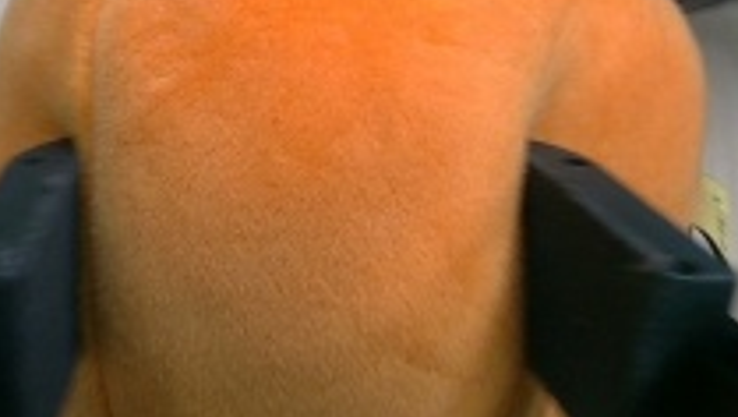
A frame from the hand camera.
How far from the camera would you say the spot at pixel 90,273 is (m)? I'd estimate 0.084m.
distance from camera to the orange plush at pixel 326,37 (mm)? Maybe 83mm.
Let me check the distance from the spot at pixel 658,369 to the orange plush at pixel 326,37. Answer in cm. It comes to 4.5cm.
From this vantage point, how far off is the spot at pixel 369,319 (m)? Looks like 0.084m.
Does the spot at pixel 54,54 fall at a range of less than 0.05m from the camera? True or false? False
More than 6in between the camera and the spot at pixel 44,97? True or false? False
